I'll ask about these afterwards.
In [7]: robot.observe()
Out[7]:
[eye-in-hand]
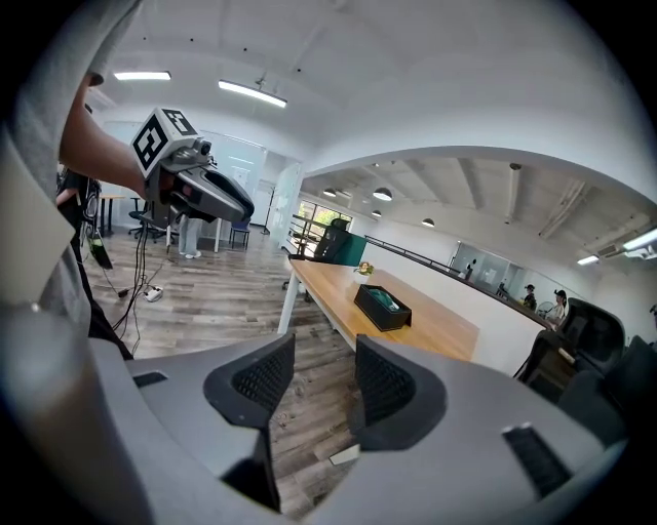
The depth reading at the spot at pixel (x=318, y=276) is eighty-seven centimetres.
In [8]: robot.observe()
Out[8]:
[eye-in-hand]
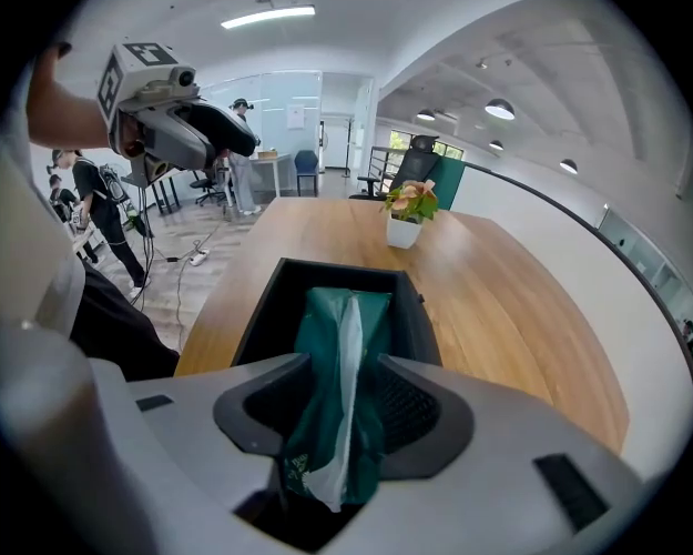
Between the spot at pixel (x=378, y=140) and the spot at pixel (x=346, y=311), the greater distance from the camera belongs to the spot at pixel (x=378, y=140).
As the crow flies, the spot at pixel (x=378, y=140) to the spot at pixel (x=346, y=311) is six hundred six centimetres.
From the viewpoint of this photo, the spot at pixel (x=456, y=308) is twenty-six centimetres away.
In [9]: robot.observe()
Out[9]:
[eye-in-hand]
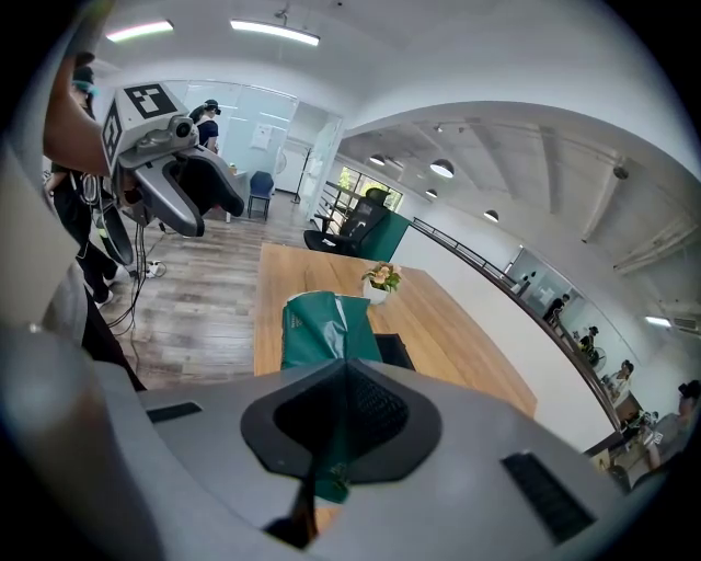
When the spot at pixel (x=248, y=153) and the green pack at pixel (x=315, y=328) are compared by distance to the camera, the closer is the green pack at pixel (x=315, y=328).
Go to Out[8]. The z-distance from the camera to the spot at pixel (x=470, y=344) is twenty-one centimetres.
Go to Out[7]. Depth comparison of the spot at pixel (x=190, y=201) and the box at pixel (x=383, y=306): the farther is the box at pixel (x=383, y=306).
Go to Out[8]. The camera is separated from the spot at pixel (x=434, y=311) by twenty-five centimetres.
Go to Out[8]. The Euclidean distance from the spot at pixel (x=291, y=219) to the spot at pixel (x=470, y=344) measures forty-eight centimetres.
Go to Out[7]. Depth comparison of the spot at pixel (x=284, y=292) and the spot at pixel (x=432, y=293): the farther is the spot at pixel (x=284, y=292).
